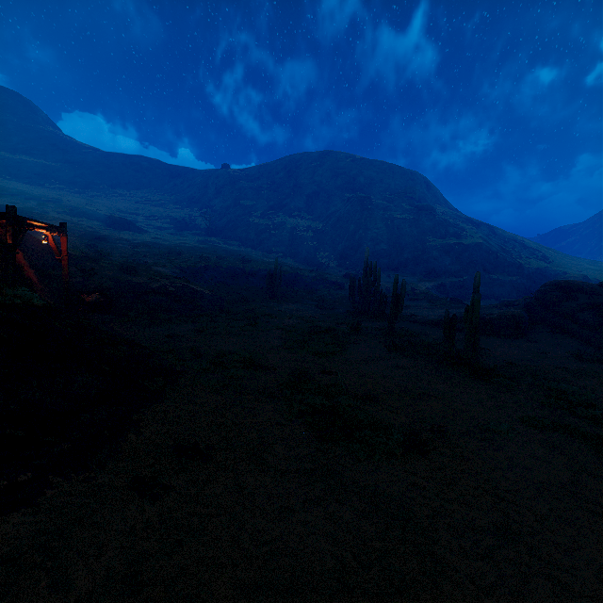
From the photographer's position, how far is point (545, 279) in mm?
50312

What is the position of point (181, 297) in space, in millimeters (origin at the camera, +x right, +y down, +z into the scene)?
(-8043, -284, 20188)

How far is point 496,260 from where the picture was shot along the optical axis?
2040 inches

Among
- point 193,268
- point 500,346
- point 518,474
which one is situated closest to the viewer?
point 518,474

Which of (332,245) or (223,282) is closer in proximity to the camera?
(223,282)

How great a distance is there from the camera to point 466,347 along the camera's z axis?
12.1m

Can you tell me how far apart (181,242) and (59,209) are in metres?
25.1

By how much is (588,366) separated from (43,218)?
62.7m

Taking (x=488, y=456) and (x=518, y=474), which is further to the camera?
(x=488, y=456)

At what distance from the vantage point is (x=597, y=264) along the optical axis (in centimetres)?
7938

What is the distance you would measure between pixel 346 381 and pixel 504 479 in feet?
16.7

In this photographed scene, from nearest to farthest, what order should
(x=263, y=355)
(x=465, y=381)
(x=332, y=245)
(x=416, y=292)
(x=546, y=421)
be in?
(x=546, y=421) < (x=465, y=381) < (x=263, y=355) < (x=416, y=292) < (x=332, y=245)

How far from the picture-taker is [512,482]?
555cm

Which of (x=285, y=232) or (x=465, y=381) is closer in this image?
(x=465, y=381)

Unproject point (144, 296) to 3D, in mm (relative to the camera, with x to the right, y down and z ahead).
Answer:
(-9666, -319, 18578)

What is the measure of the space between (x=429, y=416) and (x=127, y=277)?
19137 millimetres

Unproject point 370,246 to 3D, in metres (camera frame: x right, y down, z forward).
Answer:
(13.43, -10.69, 58.47)

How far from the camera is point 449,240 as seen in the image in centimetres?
5628

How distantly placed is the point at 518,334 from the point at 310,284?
24179 mm

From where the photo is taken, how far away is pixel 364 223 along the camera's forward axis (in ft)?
210

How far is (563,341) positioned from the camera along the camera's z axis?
17.3 metres

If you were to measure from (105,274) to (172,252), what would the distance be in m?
18.7

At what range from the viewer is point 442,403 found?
877 centimetres
